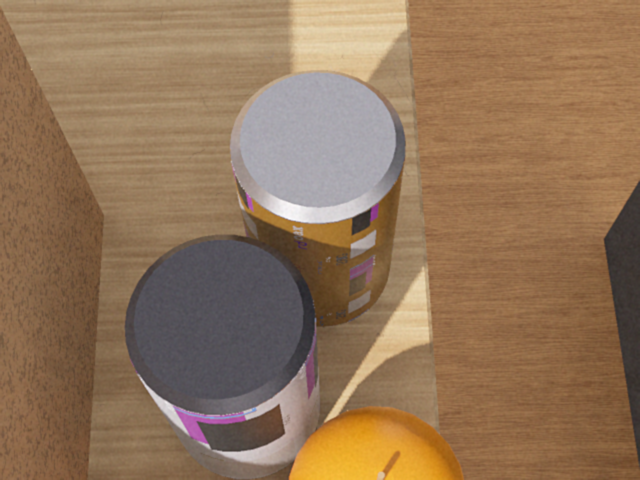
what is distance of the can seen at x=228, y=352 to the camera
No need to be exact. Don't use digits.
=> Thirty-three centimetres.
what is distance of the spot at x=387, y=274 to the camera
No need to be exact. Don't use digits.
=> Forty-five centimetres.
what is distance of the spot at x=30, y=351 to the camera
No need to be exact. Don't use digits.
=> Thirty-five centimetres.
